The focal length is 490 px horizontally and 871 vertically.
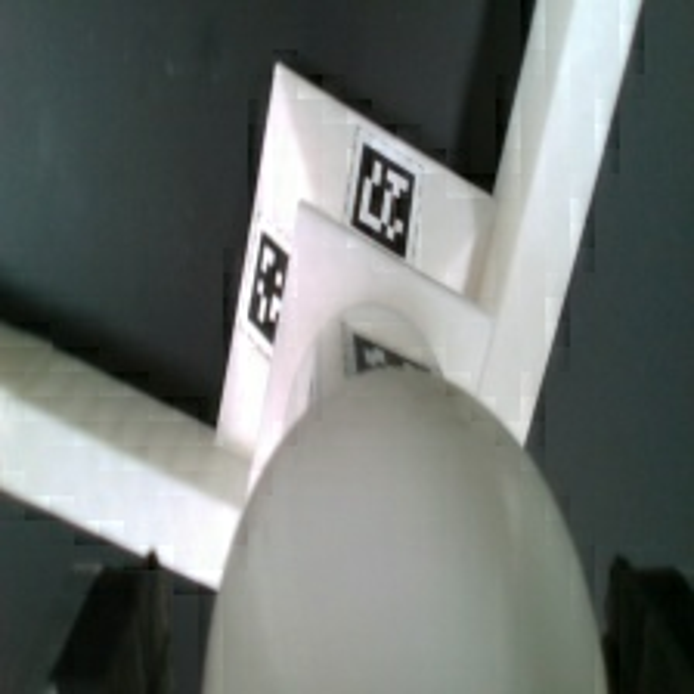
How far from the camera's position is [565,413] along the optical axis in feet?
0.690

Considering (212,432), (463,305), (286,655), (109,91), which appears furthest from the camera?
(212,432)

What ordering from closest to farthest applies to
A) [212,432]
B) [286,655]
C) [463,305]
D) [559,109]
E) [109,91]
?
[286,655] < [463,305] < [559,109] < [109,91] < [212,432]

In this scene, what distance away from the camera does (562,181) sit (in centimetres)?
16.1

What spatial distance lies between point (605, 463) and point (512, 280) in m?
0.086

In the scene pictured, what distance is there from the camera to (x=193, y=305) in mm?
192

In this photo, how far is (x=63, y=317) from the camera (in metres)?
0.190

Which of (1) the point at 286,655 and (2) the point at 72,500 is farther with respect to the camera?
(2) the point at 72,500

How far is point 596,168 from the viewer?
0.526 ft

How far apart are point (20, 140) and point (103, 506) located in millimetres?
82

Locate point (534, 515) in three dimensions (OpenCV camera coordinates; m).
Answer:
(0.025, 0.014, 0.068)

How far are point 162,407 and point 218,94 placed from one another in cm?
7.3

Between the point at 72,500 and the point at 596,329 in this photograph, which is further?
the point at 596,329

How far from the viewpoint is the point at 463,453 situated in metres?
0.067

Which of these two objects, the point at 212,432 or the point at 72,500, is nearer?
the point at 72,500

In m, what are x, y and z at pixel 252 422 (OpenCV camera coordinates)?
(-0.039, 0.018, 0.189)

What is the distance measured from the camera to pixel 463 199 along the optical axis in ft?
0.591

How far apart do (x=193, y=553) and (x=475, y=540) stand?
138 millimetres

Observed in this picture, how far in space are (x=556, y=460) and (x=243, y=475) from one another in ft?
0.437

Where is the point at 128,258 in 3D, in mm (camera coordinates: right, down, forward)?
(-85, -18, 188)

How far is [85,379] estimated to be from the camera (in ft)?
0.613

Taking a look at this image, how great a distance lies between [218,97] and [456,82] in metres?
0.089

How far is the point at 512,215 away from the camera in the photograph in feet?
0.558
